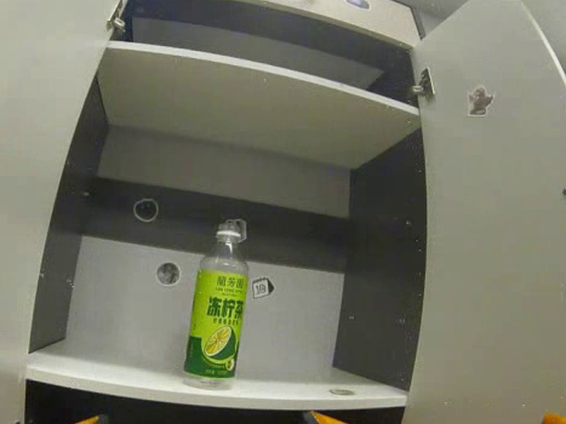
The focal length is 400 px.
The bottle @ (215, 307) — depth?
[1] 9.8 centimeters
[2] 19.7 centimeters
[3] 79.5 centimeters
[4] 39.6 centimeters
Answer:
4
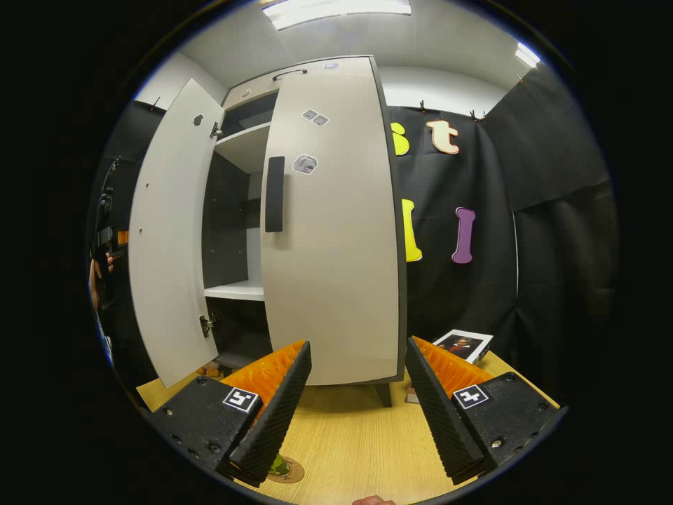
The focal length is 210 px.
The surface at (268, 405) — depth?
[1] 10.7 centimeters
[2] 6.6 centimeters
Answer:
2
